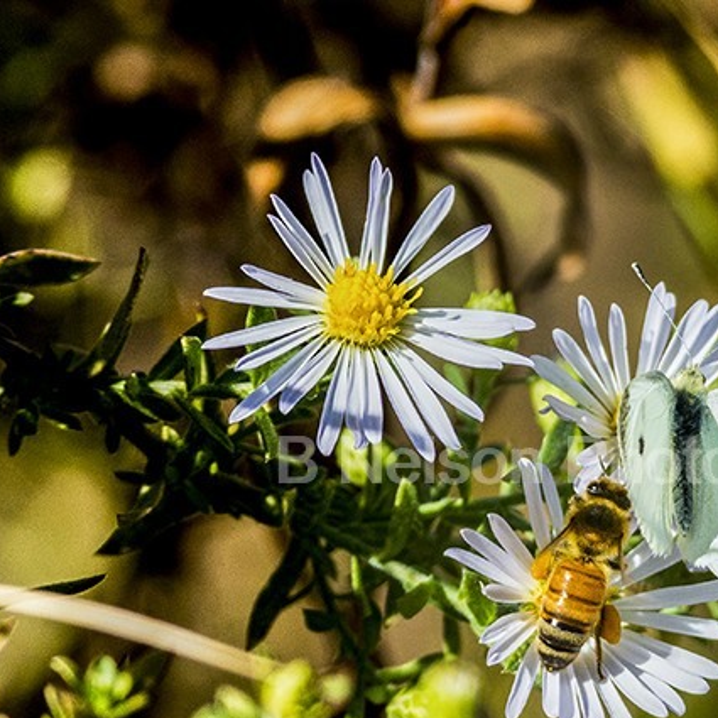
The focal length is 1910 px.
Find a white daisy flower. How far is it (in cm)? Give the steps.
Location: (365, 321)
Edges: (271, 220), (480, 419)
Size in the image = √((480 − 271)² + (419 − 220)²) = 289 px
Real size ≈ 2.0 cm
Depth = focal length × real size ÷ size in the image = 1910 × 2.0 ÷ 289 = 13.2 cm
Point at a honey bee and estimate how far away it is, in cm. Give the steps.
Location: (582, 575)
Edges: (560, 669), (605, 478)
Size in the image = √((605 − 560)² + (669 − 478)²) = 196 px
Real size ≈ 1.3 cm
Depth = focal length × real size ÷ size in the image = 1910 × 1.3 ÷ 196 = 12.7 cm
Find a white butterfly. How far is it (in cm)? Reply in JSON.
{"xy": [712, 462], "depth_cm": 13.3}
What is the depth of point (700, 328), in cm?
14.0
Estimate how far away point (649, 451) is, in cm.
12.7
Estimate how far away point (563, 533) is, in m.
0.132
